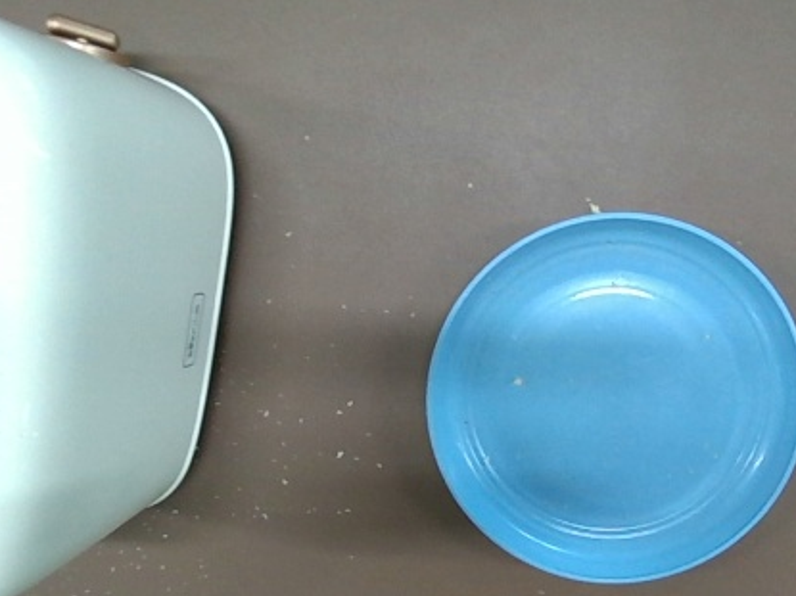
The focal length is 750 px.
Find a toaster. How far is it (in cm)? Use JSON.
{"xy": [62, 183], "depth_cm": 24.5}
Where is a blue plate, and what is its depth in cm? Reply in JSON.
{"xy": [620, 384], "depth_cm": 40.4}
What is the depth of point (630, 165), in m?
0.388
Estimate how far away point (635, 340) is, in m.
0.399
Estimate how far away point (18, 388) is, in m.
0.249
